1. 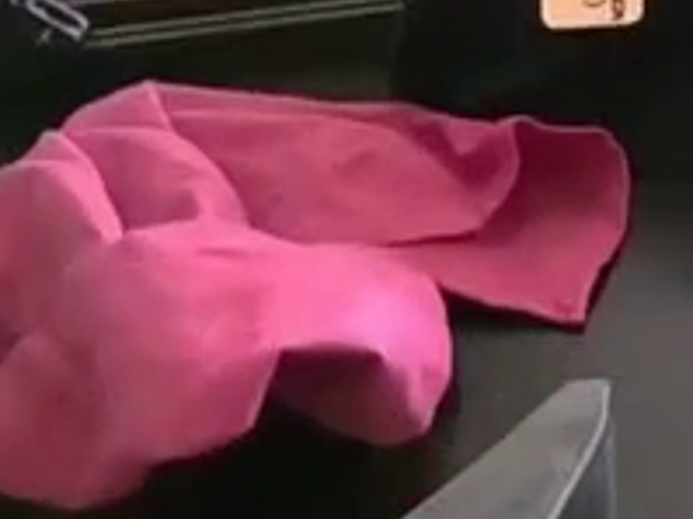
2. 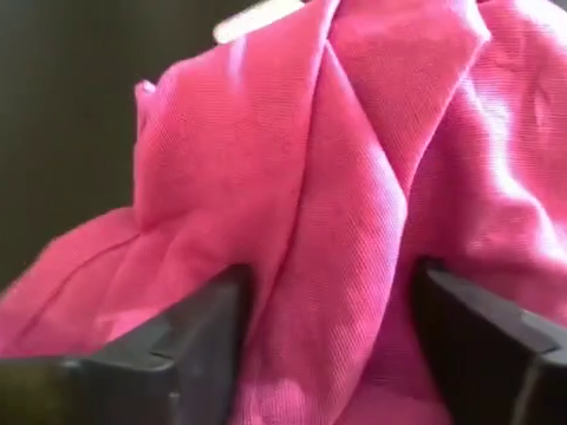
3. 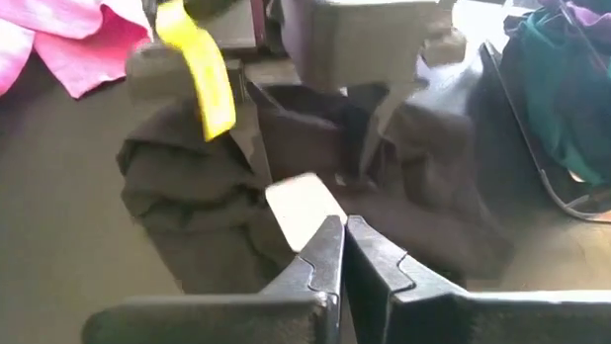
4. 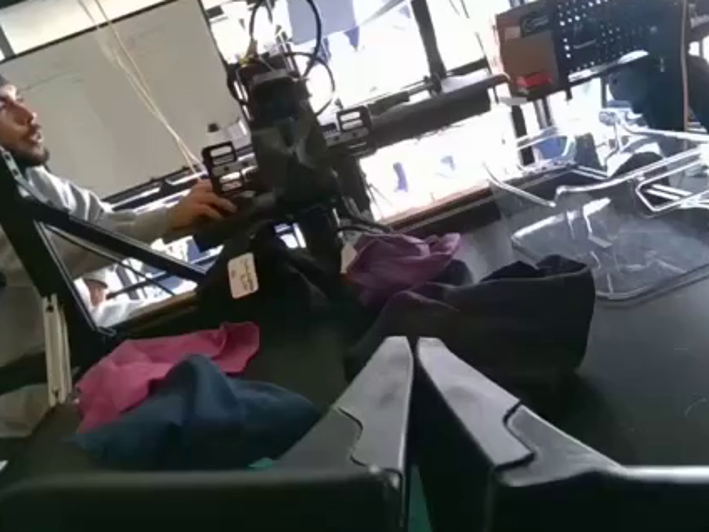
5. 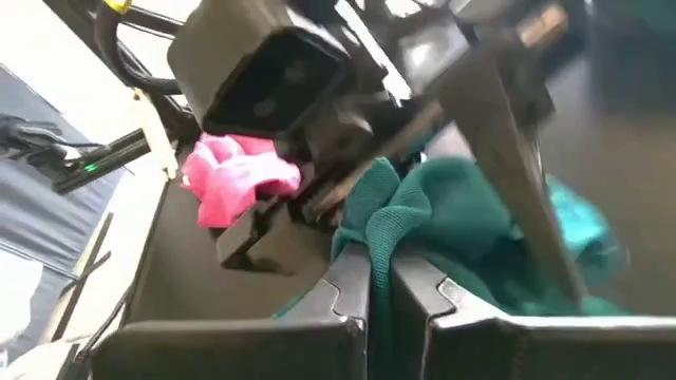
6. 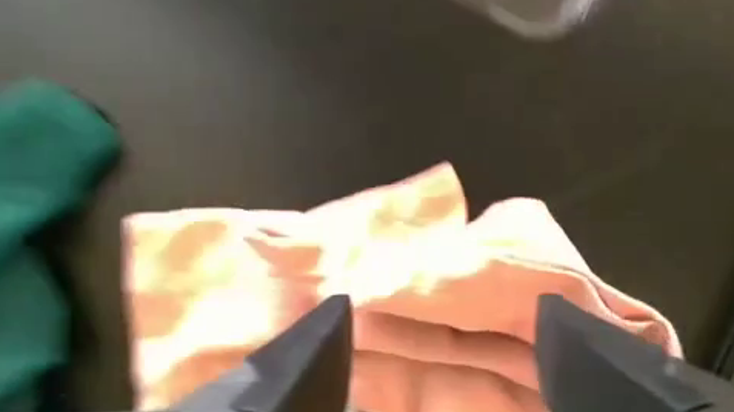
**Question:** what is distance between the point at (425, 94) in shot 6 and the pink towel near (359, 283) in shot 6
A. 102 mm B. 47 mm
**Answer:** A

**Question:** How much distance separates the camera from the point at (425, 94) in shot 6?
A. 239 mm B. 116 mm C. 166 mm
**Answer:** A

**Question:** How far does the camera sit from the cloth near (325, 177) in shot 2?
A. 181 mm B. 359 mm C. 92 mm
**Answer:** C

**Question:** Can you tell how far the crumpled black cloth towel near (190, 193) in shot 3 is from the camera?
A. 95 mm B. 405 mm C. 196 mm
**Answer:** C

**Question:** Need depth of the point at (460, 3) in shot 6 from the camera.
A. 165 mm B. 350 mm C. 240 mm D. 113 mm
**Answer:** C

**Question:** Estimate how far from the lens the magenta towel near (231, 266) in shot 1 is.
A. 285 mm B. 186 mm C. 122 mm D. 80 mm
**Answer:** A

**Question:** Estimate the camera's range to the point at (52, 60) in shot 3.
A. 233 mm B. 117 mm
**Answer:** A

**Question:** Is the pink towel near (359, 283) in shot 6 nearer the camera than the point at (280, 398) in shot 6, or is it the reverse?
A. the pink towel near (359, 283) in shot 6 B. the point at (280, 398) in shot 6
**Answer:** B

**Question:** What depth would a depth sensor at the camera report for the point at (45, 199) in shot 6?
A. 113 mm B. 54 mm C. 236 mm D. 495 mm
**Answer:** C

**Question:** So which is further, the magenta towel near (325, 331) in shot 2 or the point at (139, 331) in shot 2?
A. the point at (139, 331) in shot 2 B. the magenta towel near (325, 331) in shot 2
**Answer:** B

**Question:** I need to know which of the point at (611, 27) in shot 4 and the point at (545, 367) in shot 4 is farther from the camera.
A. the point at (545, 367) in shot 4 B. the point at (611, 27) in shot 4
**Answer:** B

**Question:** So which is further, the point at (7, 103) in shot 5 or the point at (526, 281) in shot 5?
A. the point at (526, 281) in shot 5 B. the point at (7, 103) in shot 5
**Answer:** B

